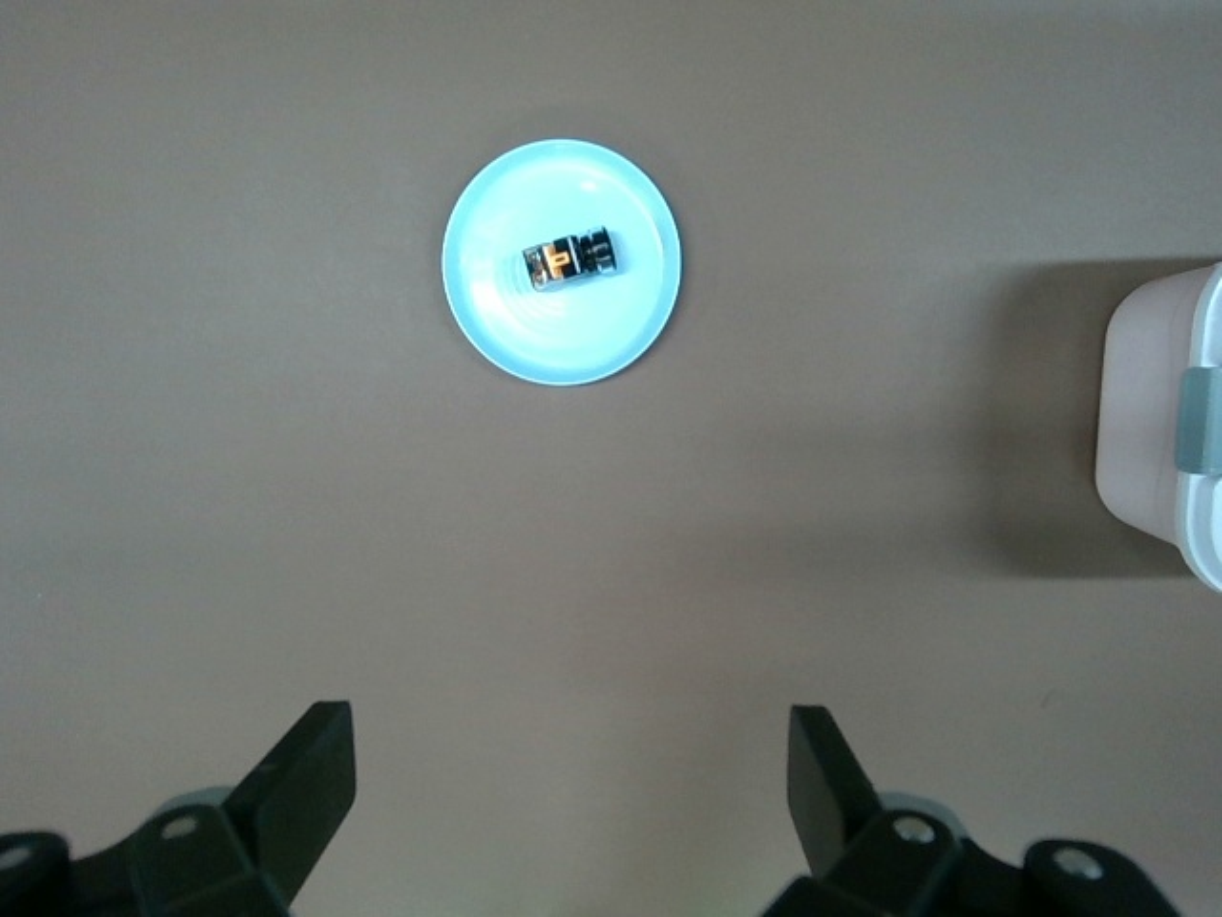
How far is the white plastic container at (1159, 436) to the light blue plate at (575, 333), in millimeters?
Around 423 millimeters
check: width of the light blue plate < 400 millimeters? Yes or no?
Yes
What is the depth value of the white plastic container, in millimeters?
Around 502 millimeters
